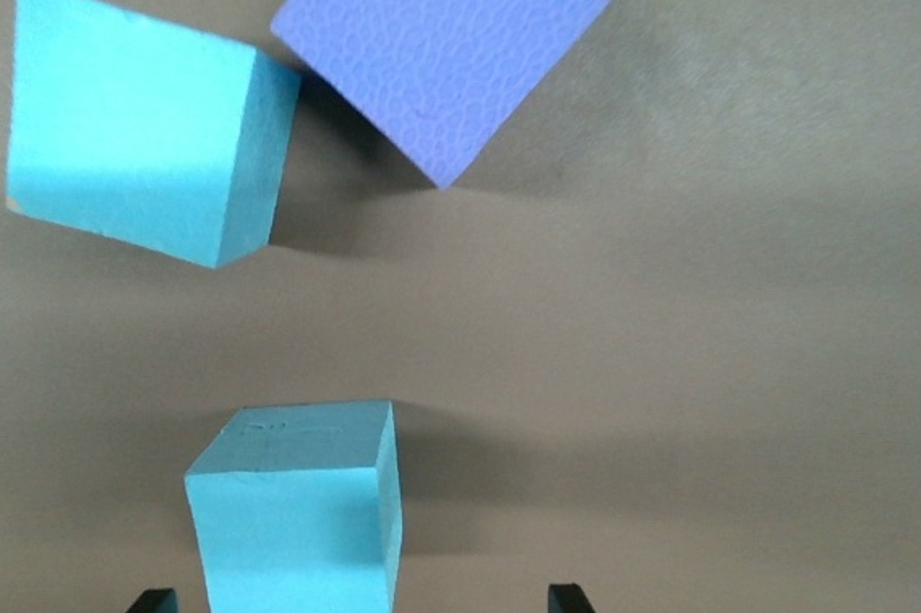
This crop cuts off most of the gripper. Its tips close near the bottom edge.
hand lateral shift for the light blue matte cube located at (295, 500): left: 2.3 cm
the light blue block located at (151, 127) side relative to gripper (left/right): left
the light blue block located at (151, 127) up/down from approach axis (gripper frame): up: 12.2 cm
